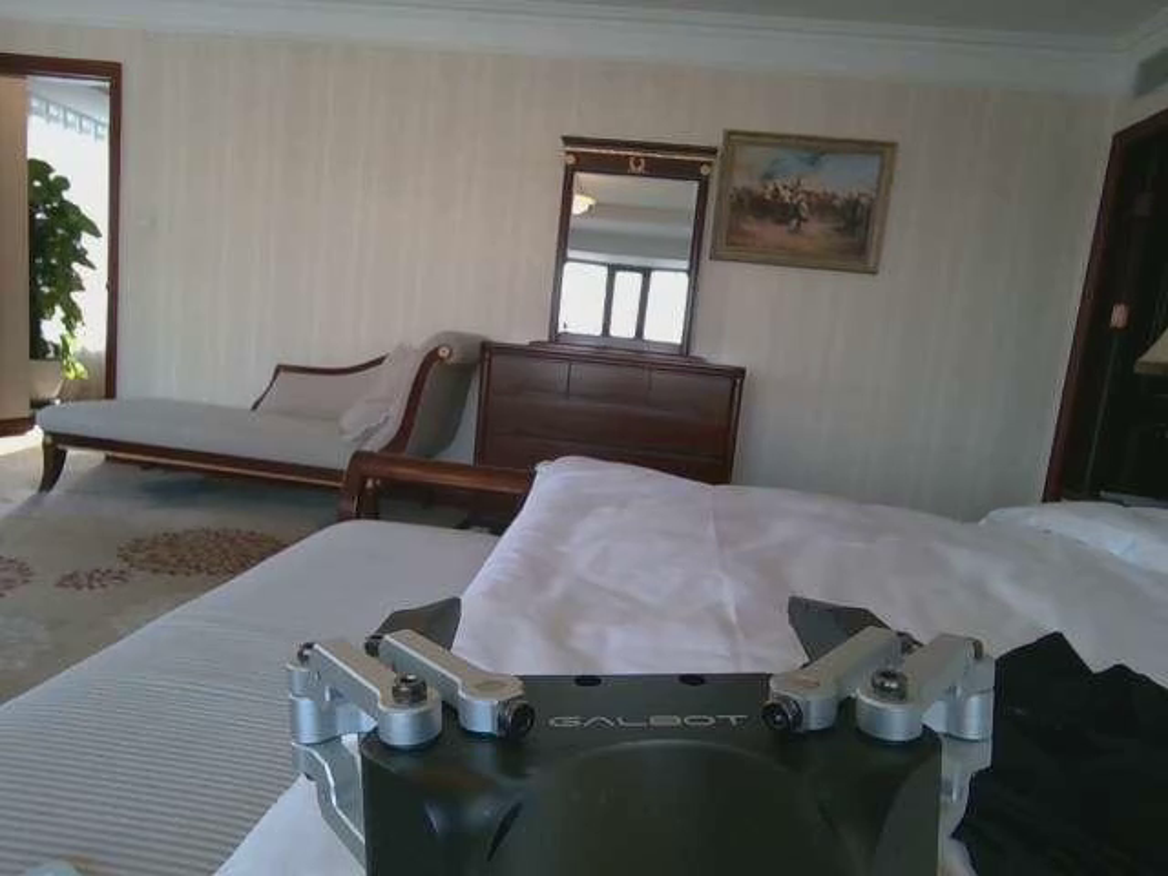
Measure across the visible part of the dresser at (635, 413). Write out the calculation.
True span: about 109.4 cm
Endpoints: (480, 401), (735, 421)
Span in pixels = sqrt((735 - 480)^2 + (421 - 401)^2) = 256 px
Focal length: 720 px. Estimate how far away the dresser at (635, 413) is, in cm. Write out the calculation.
Depth = focal length * true span / span in pixels = 720 * 109.4 / 256 = 307.7 cm
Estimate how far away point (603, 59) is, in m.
3.362
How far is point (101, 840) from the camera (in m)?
0.587
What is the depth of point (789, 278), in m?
3.415
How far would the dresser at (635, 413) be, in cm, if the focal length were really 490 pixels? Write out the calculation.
Depth = focal length * true span / span in pixels = 490 * 109.4 / 256 = 209.4 cm
